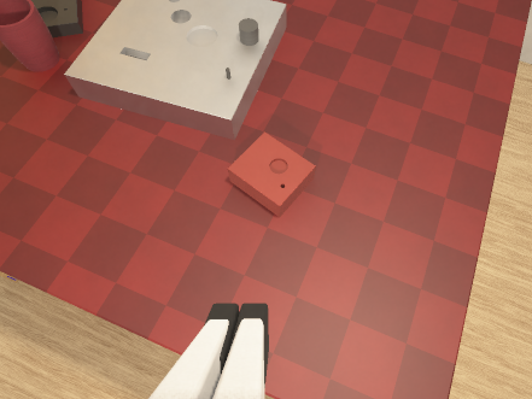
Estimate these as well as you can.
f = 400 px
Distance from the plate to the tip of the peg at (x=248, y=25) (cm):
2
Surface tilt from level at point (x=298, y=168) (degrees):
0
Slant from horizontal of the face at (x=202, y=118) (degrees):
89
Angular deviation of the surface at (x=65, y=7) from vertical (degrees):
90
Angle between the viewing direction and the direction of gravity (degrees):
27
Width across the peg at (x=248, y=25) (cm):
2
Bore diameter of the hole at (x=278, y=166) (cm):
2
